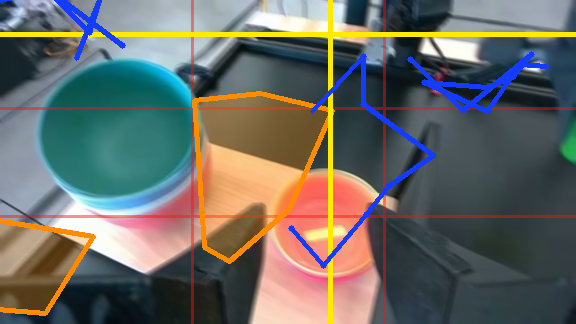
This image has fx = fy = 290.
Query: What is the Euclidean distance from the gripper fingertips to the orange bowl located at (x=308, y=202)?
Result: 234 millimetres.
